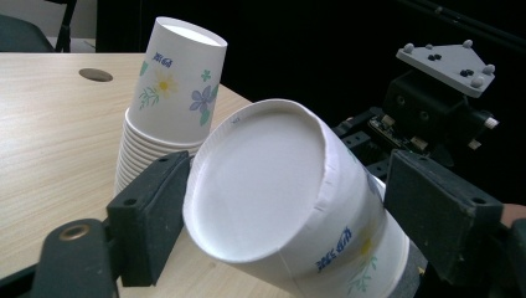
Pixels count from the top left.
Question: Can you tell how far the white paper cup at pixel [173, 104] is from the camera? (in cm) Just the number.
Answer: 19.7

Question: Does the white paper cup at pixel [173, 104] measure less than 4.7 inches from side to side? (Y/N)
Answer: Y

